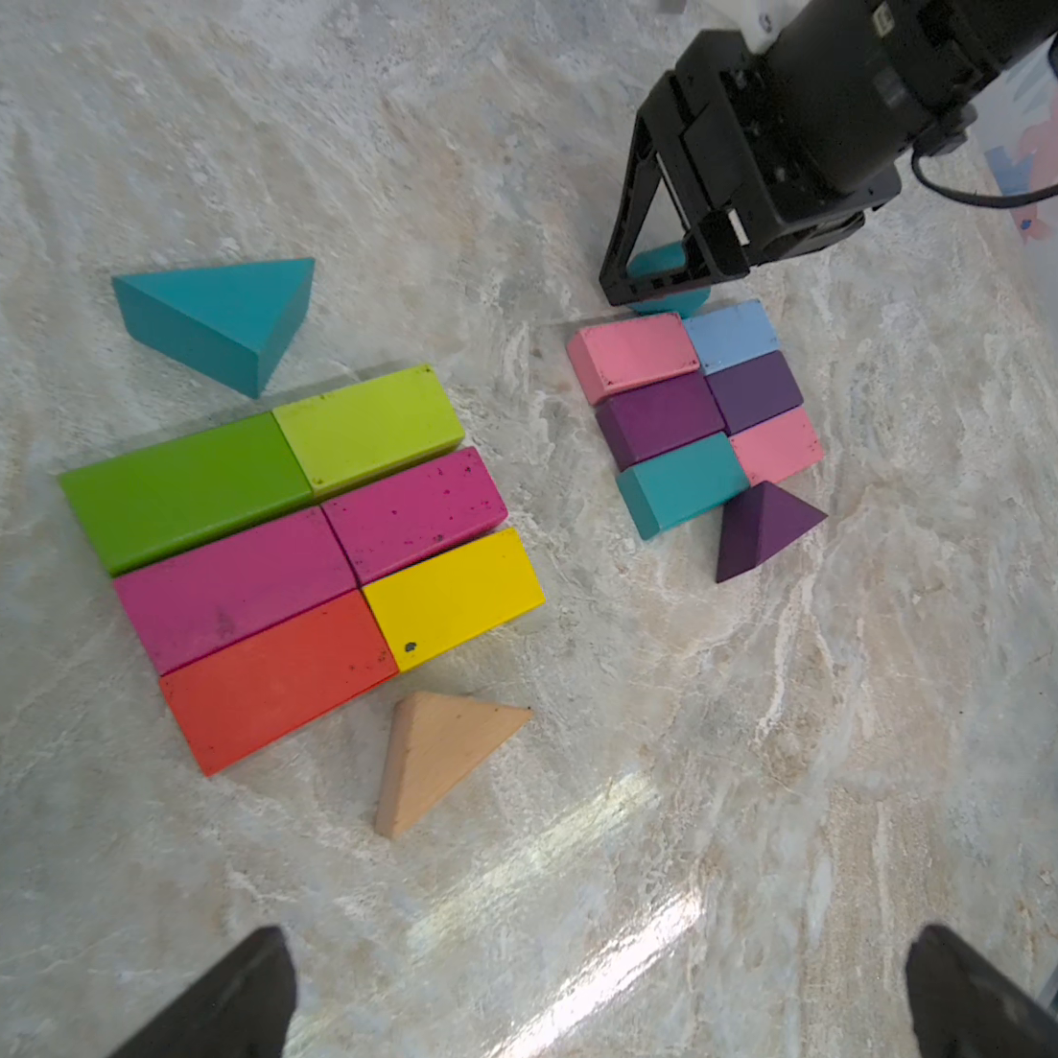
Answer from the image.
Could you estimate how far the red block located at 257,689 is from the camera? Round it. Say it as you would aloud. nineteen centimetres
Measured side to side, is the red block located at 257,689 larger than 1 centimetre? yes
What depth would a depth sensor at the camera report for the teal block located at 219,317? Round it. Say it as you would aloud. twenty centimetres
